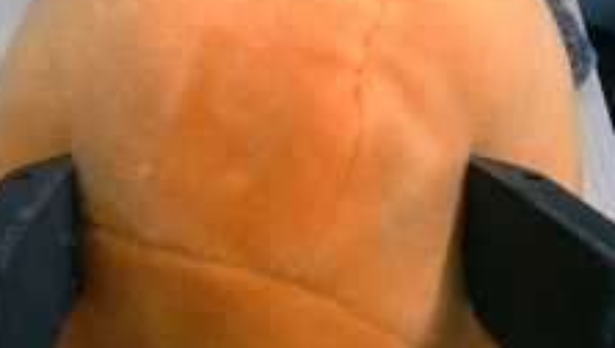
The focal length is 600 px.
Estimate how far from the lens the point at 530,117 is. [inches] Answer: The point at 530,117 sits about 4 in away.
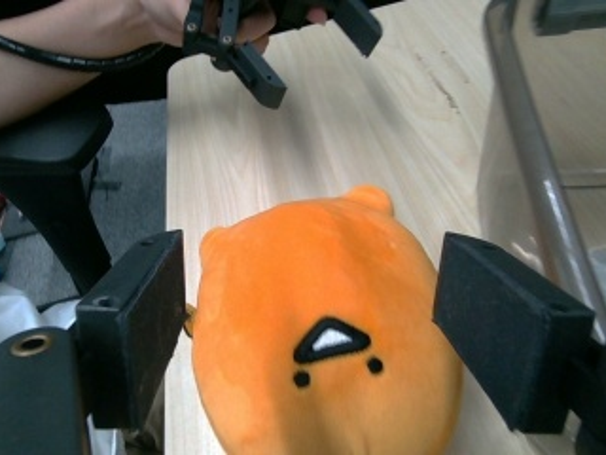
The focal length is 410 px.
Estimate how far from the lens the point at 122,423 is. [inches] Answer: The point at 122,423 sits about 3 in away.
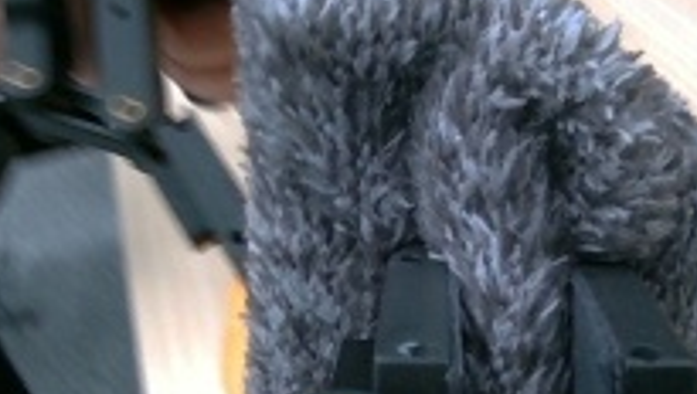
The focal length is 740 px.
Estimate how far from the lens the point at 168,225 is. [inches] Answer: The point at 168,225 sits about 15 in away.
